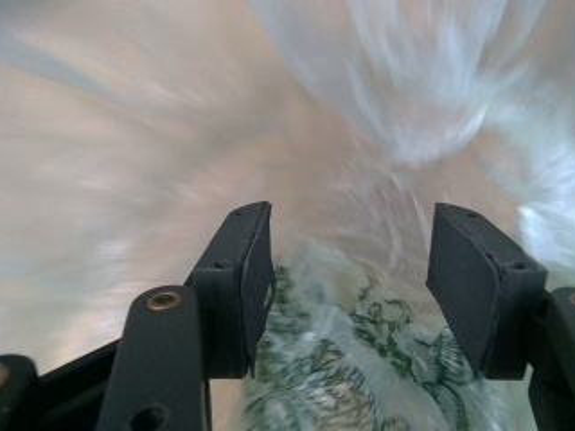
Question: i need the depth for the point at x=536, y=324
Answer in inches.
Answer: Maybe 2.7 in.

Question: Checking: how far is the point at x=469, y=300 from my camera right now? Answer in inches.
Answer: About 3.3 in.

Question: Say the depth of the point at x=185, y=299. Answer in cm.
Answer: Depth: 7.2 cm.

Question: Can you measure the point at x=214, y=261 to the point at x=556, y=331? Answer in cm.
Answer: It comes to 6.3 cm.

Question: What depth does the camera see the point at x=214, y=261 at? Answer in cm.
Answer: About 8.0 cm.

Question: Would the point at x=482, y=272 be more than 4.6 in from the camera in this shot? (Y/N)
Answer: N.

